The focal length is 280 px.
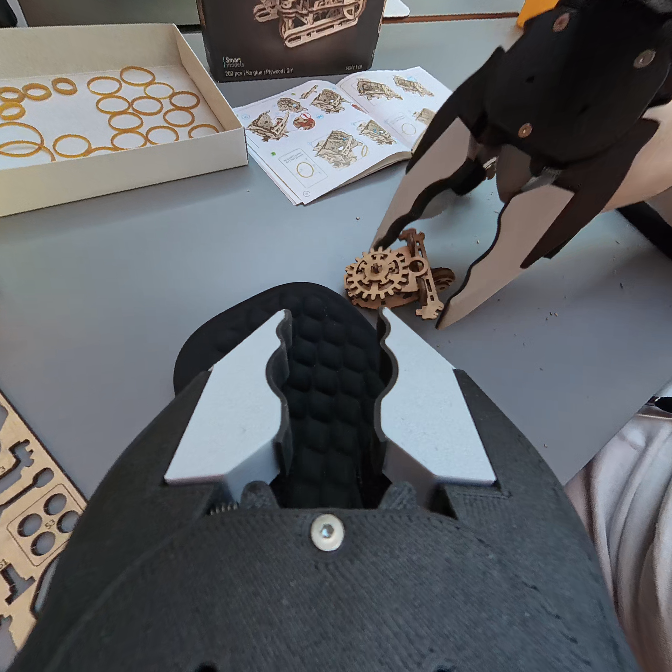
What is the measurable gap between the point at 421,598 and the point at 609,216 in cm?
44.1

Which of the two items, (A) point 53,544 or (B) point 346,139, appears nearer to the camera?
(A) point 53,544

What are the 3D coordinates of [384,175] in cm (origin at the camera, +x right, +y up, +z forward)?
(5.0, 16.4, 28.7)

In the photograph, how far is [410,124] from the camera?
316 mm

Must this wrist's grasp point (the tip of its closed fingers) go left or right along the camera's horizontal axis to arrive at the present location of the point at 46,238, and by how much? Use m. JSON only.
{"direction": "left", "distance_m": 0.202}

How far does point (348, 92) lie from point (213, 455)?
41.5 centimetres

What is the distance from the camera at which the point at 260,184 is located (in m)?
0.25

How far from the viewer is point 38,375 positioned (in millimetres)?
161

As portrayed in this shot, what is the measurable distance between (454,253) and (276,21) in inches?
11.50

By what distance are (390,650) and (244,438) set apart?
4.8 cm

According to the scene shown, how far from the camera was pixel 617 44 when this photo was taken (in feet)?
0.40

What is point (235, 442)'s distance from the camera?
70 mm

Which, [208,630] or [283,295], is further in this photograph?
[283,295]

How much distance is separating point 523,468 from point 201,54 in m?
0.48

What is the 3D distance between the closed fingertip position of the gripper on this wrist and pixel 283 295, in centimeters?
5.2

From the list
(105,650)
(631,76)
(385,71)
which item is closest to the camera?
(105,650)

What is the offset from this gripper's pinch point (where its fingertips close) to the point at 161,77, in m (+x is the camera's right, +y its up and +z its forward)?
(-0.179, 0.252, 0.137)

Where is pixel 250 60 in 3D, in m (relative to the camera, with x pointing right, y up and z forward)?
(-0.091, 0.293, 0.300)

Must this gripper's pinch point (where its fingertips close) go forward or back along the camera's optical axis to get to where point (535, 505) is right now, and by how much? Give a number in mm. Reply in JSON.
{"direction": "back", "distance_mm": 95}

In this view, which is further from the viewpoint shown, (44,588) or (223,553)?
(44,588)

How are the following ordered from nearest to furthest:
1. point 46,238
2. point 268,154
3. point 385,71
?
point 46,238, point 268,154, point 385,71

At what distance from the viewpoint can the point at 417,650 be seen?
38 mm

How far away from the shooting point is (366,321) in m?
0.19

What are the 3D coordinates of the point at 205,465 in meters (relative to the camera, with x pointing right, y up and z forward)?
(-0.030, -0.030, 0.065)

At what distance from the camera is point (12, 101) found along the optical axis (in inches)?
9.54

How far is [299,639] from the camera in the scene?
39 millimetres

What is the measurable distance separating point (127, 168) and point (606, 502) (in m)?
0.44
